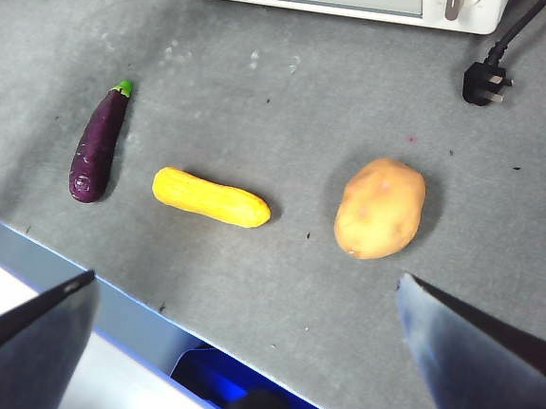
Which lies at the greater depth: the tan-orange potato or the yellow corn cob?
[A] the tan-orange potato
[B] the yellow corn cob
[B] the yellow corn cob
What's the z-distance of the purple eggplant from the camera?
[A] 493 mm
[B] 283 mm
[A] 493 mm
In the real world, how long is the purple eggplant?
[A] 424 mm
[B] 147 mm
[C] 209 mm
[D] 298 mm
[B] 147 mm
